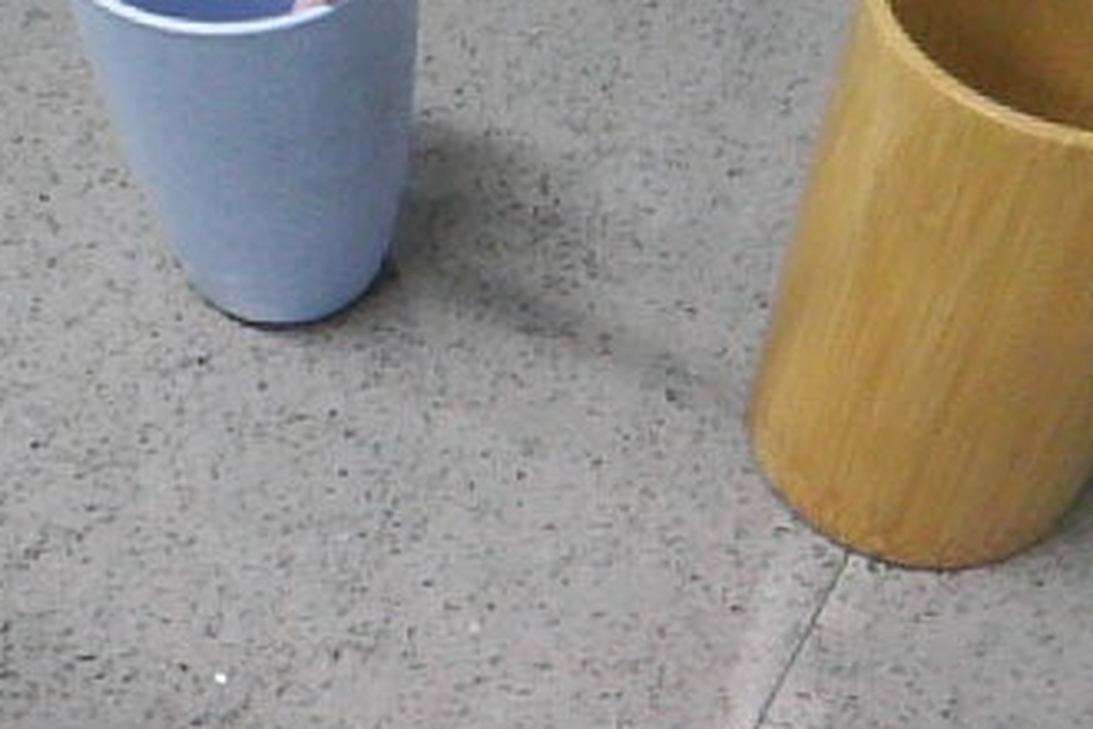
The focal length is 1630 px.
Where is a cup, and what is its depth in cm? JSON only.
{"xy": [260, 114], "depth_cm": 34.4}
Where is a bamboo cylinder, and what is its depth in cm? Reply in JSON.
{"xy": [1084, 64], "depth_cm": 34.1}
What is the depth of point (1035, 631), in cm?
36.9
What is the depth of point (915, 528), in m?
0.366
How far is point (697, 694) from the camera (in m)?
0.361
